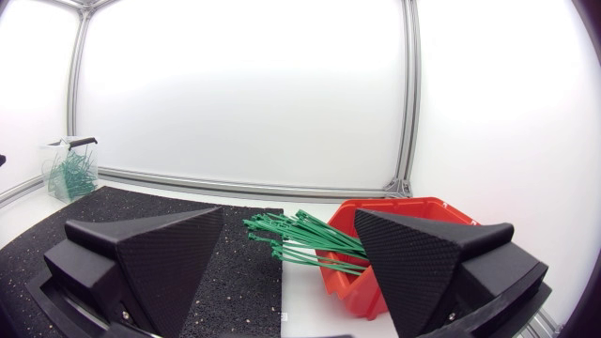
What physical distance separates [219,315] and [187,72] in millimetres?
630

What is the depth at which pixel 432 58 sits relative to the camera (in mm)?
456

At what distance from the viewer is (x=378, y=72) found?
582 mm

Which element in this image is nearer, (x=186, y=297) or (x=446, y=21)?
(x=186, y=297)

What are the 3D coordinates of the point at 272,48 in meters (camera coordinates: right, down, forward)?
(-0.055, -0.320, 0.562)

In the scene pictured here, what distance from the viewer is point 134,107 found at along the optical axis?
22.75 inches

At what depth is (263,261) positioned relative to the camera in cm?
32.0

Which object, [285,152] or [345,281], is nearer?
[345,281]

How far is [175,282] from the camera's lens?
58 mm

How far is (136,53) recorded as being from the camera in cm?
53.2

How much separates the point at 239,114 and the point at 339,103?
0.962ft

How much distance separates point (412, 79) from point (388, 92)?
0.092 metres

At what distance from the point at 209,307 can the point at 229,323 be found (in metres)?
0.036

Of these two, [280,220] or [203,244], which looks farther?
[280,220]

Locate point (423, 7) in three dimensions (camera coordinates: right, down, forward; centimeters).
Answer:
(40.5, -46.4, 44.0)

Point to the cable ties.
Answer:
[300, 234]

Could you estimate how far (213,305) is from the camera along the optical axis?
0.698 ft

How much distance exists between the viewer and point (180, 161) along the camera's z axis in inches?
24.56
